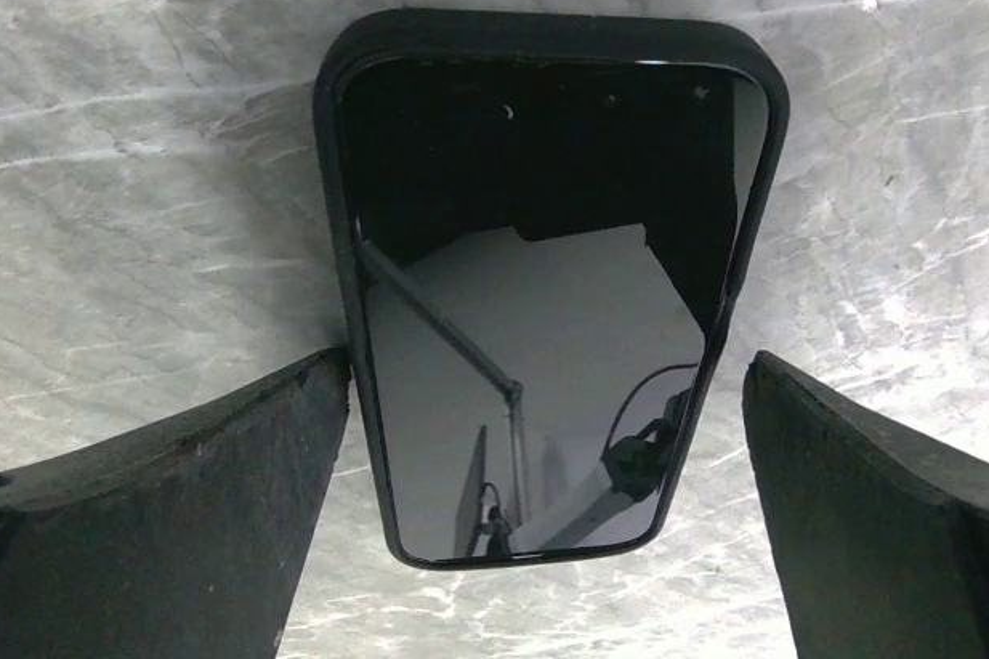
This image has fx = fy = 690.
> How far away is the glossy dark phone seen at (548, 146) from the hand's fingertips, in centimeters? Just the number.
5.3
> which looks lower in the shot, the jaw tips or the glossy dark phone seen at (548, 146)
the jaw tips
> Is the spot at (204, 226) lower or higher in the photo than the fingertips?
higher
